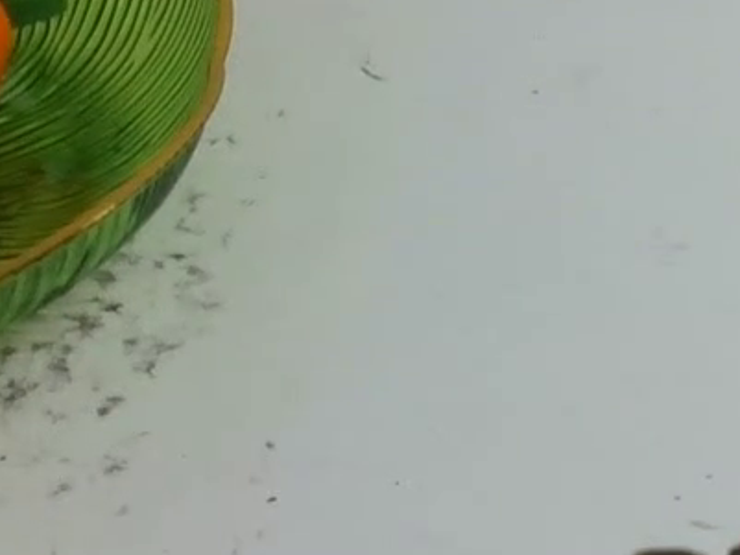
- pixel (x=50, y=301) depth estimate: 401 millimeters
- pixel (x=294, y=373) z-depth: 373 millimeters
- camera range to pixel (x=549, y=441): 347 millimeters
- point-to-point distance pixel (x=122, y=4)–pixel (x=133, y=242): 83 millimeters
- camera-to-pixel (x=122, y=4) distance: 469 millimeters
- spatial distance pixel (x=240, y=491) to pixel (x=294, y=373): 37 millimeters
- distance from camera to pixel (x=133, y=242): 419 millimeters
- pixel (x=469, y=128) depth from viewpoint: 449 millimeters
